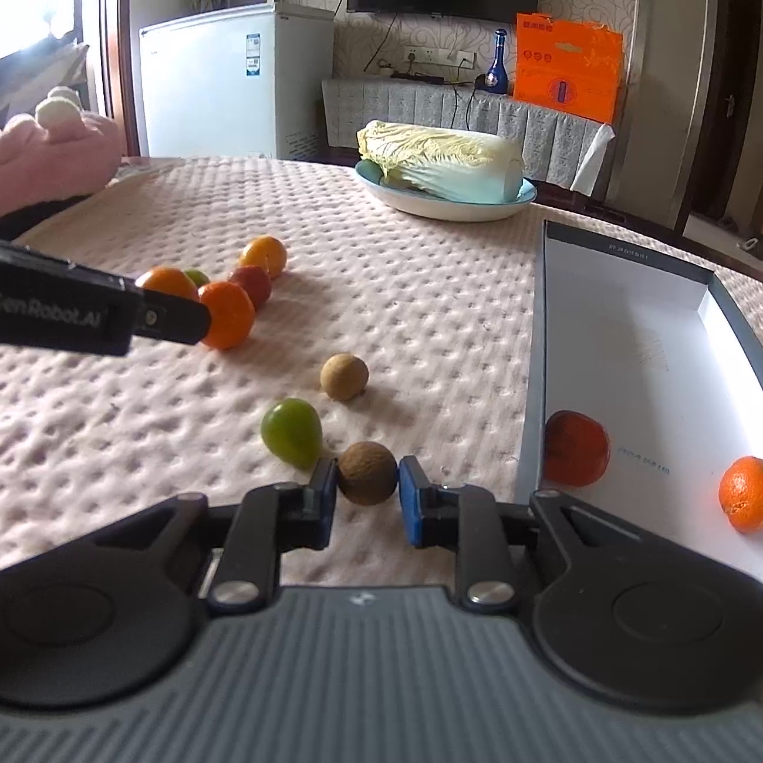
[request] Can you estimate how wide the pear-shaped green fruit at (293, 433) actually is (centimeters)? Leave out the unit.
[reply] 2.9
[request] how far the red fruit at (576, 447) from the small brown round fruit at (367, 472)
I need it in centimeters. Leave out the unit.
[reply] 9.2
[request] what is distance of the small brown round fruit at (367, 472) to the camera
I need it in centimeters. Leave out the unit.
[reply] 13.4
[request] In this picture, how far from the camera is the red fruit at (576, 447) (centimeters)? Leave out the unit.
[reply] 16.4
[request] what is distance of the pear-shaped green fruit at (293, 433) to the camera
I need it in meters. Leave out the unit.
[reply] 0.178
